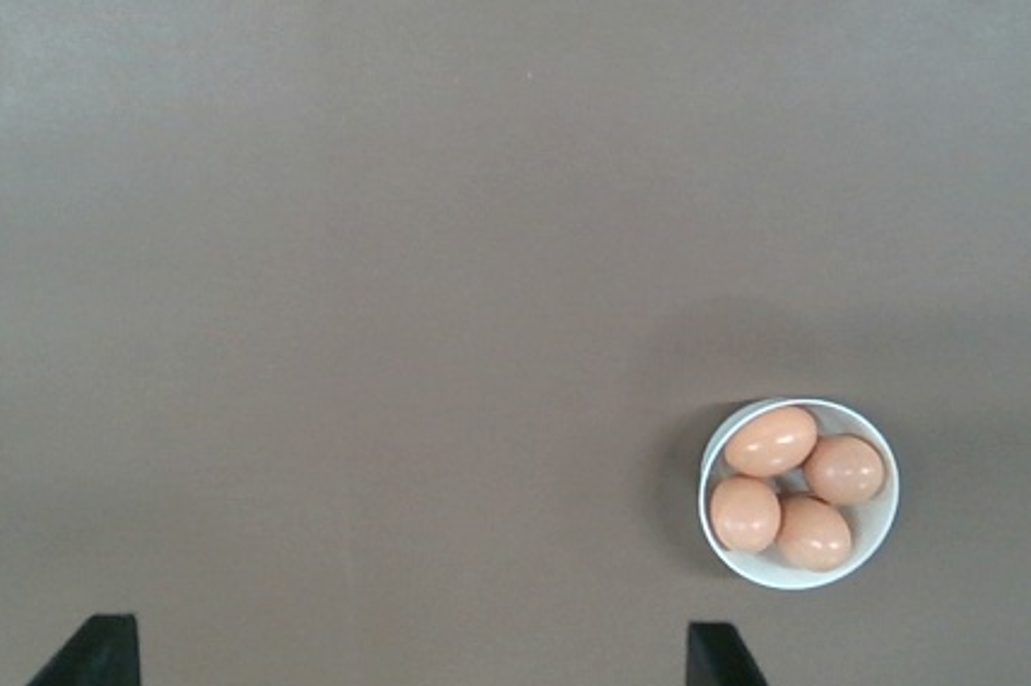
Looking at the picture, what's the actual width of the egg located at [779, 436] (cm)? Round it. Approx. 4 centimeters
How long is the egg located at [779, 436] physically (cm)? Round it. Approx. 6 centimeters
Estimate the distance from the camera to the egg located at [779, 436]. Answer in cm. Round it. Approx. 55 centimeters
